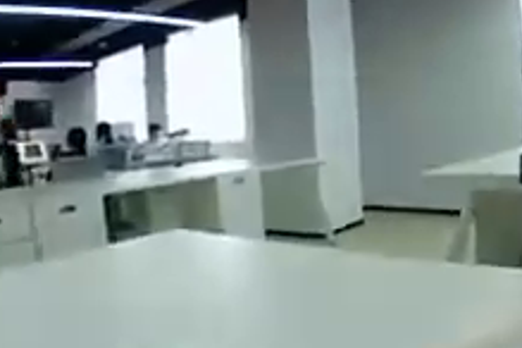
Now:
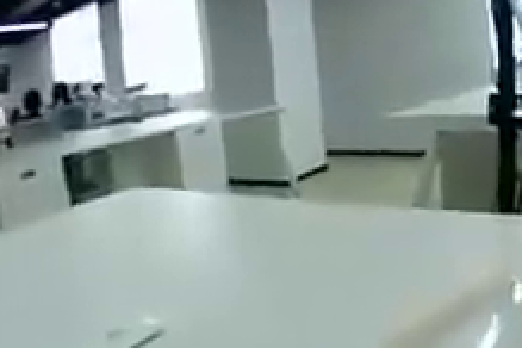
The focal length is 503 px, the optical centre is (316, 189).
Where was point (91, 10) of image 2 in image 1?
[137, 53]
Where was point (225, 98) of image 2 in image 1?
[265, 149]
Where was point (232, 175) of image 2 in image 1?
[269, 225]
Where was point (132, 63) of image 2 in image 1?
[175, 108]
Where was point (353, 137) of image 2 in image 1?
[391, 193]
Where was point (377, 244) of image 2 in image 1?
[407, 291]
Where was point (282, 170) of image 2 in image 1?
[319, 222]
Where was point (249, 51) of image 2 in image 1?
[290, 103]
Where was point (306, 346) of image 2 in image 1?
out of view
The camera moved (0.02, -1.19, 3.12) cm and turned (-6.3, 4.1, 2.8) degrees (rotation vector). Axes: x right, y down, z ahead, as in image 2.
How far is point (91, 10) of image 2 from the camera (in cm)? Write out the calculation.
Match in image 1: (137, 53)
Lens distortion: too large to triangulate
Depth by eye ≈ 553.4 cm
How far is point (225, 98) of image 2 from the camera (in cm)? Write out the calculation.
Match in image 1: (265, 149)
Lens distortion: small
Without the rotation = (265, 149) rotated by (6.3, -4.1, -2.8) degrees = (224, 95)
Parallax in y = 95 - 98 = -3 px, too small to triangulate
Depth by eye ≈ 467.5 cm
